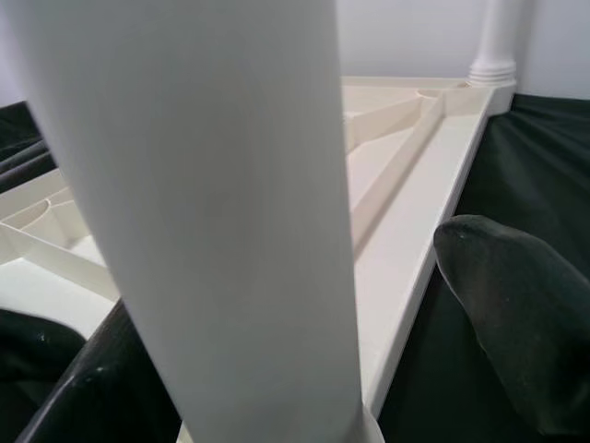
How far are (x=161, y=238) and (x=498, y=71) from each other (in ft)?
1.469

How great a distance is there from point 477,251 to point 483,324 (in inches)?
0.59

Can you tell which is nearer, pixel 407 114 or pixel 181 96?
pixel 181 96

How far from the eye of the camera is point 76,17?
42 mm

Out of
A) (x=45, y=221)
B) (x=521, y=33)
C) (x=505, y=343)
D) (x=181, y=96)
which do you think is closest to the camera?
(x=181, y=96)

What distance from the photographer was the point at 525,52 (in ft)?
1.282

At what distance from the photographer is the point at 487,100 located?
405 millimetres

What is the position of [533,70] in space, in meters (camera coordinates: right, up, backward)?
(0.254, 0.157, -0.396)

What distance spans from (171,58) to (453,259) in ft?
0.242

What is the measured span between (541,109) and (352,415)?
1.478ft

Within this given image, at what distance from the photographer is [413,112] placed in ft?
1.380

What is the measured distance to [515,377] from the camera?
0.220ft

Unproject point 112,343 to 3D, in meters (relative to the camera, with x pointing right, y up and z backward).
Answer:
(-0.030, -0.020, -0.060)

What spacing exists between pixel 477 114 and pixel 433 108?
0.193ft

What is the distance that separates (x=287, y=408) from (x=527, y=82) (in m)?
0.461

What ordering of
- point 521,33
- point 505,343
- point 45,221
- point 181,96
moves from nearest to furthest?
point 181,96 < point 505,343 < point 45,221 < point 521,33

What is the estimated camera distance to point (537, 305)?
0.062 m

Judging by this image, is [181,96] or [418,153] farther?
[418,153]

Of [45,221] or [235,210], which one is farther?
[45,221]

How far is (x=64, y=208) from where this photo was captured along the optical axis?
27.5 cm

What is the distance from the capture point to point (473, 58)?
41.2 centimetres

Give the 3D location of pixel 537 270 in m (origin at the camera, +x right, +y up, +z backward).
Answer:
(0.042, -0.009, -0.064)

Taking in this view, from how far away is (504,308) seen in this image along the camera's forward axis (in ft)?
0.229
